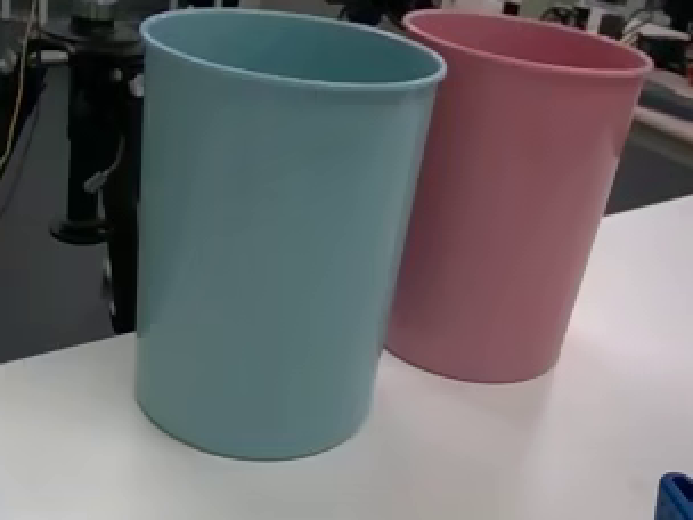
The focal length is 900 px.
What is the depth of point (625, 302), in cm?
76.8
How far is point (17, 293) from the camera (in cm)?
235.9
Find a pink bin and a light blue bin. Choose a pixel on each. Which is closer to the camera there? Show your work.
Pink bin: at (516, 188), depth ≈ 54.9 cm
Light blue bin: at (270, 231), depth ≈ 43.9 cm
Comparison: 43.9 < 54.9
Answer: light blue bin
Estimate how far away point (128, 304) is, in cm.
117.4
